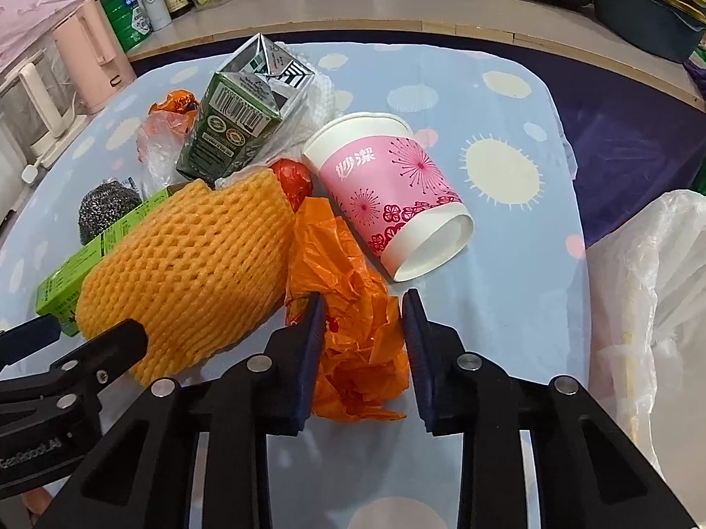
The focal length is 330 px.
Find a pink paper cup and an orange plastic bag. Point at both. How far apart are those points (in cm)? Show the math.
Pink paper cup: pixel (384, 183), depth ~ 15.5 cm
Orange plastic bag: pixel (364, 365), depth ~ 11.8 cm
Offset in the image plane ~ 7.5 cm
Depth offset = 15.5 - 11.8 = 3.7 cm
Straight-line distance = sqrt(offset in the image plane**2 + depth offset**2) = sqrt(7.5**2 + 3.7**2) = 8.4 cm
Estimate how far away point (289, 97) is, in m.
0.156
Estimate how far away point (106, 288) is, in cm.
12.3
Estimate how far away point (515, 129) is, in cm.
24.9
